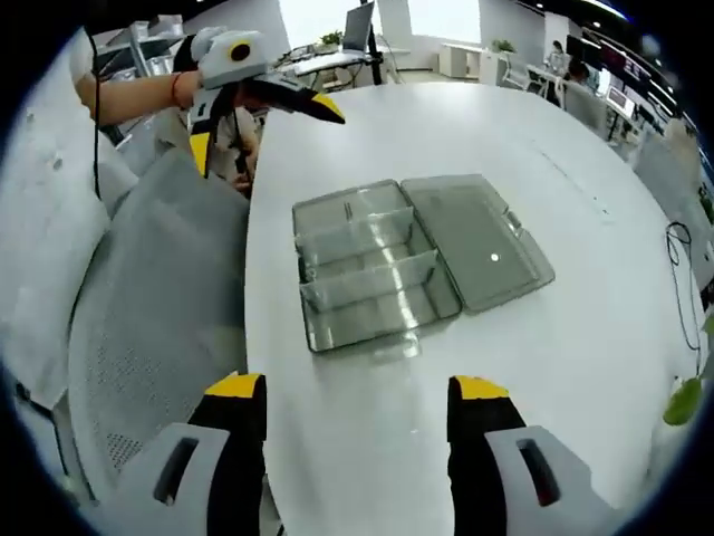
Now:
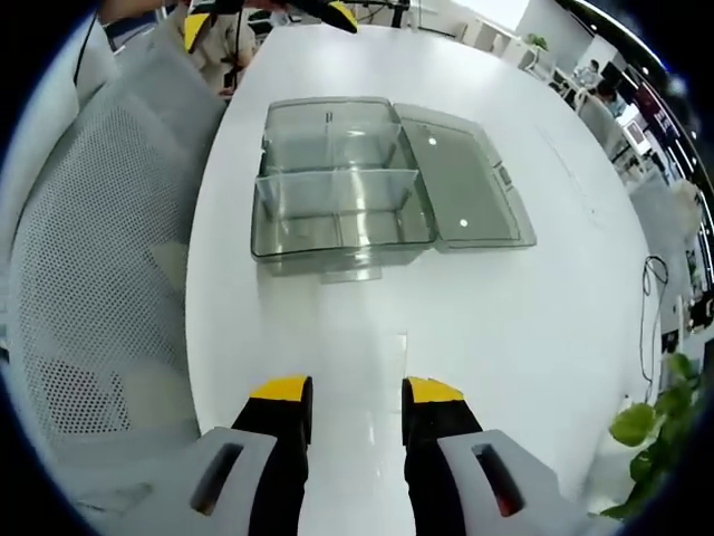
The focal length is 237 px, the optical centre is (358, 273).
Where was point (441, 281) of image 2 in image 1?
[475, 339]
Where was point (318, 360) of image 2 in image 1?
[378, 426]
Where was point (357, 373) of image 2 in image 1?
[413, 432]
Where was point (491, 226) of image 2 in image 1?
[511, 276]
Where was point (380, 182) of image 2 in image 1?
[407, 267]
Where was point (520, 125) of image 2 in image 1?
[518, 154]
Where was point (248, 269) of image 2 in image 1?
[304, 359]
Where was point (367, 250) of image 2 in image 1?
[407, 331]
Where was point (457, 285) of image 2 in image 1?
[491, 338]
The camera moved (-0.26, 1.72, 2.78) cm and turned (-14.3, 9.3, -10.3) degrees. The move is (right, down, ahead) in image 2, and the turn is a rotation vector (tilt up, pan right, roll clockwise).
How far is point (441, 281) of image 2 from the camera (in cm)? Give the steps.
Match in image 1: (475, 339)
Lens distortion: too large to triangulate
Depth ≈ 18.4 cm
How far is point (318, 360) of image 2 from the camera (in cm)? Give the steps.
Match in image 1: (378, 426)
Lens distortion: too large to triangulate
Depth ≈ 15.7 cm
